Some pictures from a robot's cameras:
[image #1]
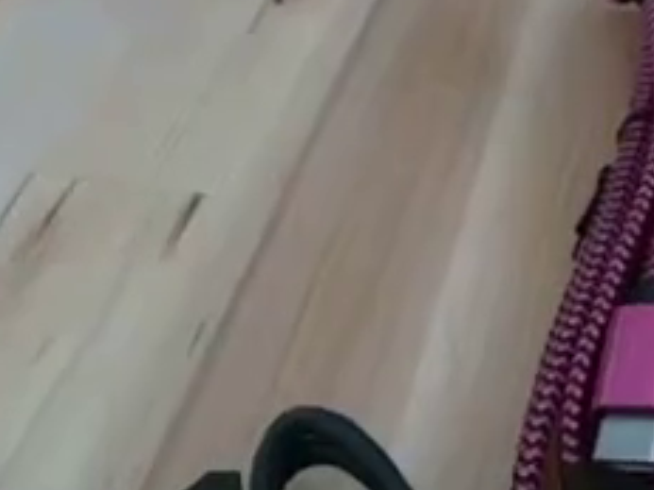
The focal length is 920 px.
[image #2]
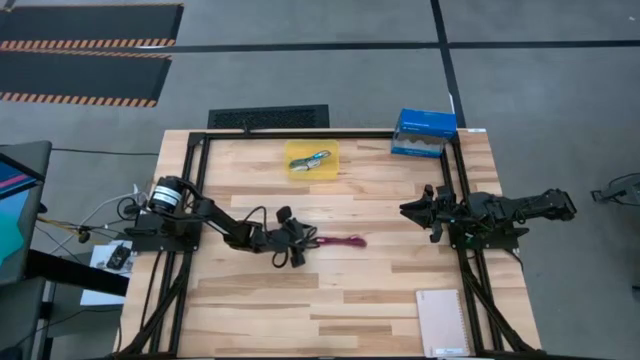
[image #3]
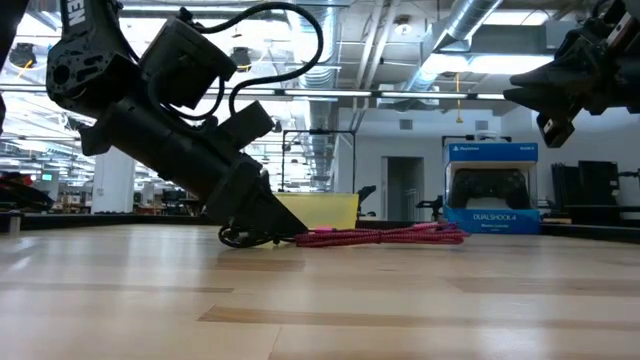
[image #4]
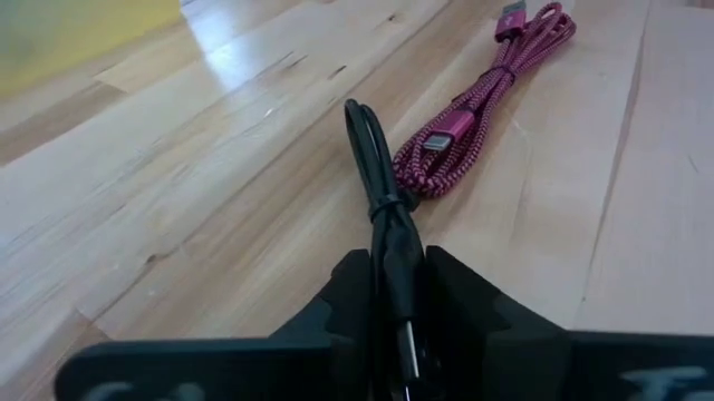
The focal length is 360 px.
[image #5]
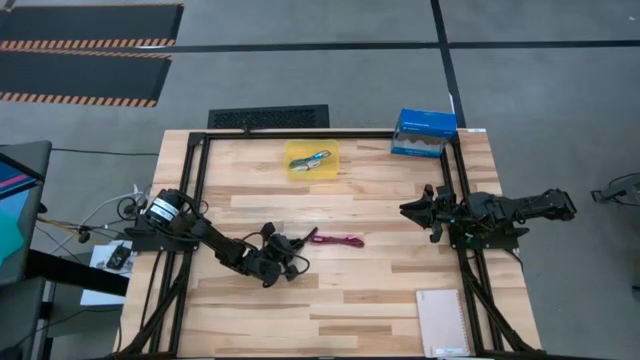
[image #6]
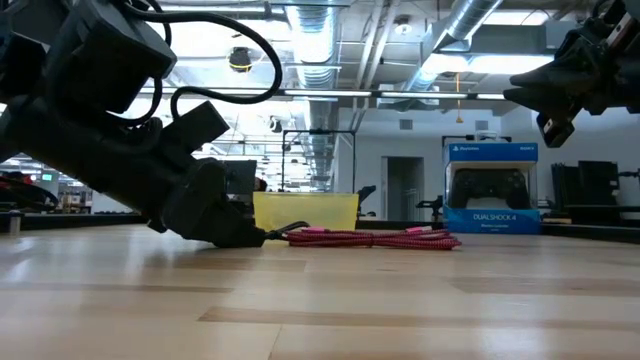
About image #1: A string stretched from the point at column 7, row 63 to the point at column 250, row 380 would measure 0.114 m.
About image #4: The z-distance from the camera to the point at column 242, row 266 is 0.110 m.
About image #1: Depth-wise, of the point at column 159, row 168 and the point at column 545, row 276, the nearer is the point at column 545, row 276.
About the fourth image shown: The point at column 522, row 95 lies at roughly 0.159 m from the camera.
